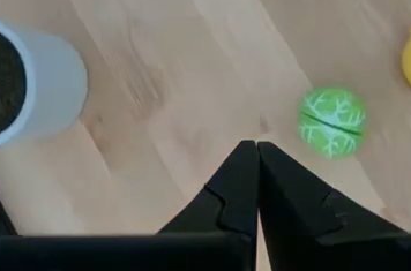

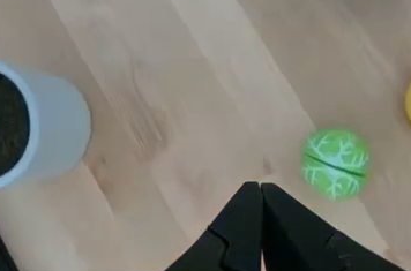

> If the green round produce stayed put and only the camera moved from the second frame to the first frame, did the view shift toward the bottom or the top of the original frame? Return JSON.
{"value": "the bottom"}
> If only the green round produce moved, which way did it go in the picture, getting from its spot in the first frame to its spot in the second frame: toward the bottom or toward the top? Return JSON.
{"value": "toward the bottom"}
